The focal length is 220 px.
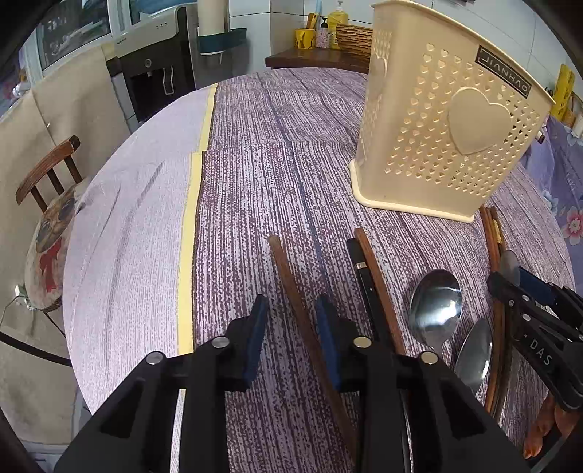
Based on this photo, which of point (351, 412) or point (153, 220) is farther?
point (153, 220)

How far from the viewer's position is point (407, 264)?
0.464 ft

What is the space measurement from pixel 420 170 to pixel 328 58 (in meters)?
0.699

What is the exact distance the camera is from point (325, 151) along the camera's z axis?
20.6 centimetres

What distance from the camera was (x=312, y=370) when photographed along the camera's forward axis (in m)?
0.107

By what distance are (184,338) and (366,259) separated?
12.5 centimetres

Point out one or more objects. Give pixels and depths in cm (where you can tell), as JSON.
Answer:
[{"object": "wooden chair", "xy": [47, 203]}, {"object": "cream perforated utensil holder", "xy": [448, 131], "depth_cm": 10.0}, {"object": "single brown chopstick", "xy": [287, 276], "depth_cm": 13.7}]

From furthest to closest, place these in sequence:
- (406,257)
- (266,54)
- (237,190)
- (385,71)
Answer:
(266,54)
(237,190)
(406,257)
(385,71)

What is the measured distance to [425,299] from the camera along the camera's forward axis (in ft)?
0.362

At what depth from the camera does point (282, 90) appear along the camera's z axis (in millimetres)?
306

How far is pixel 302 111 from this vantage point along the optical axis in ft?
0.844

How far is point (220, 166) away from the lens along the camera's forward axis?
0.192 m

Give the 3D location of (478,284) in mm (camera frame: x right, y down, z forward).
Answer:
(150, 33, 131)

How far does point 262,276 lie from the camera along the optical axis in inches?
5.37

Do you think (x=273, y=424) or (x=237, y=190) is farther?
(x=237, y=190)

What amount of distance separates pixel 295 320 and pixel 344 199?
0.102m

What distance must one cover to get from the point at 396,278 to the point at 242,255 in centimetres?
10.3

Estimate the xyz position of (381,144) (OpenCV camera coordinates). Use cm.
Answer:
(5.7, -6.4, 12.4)
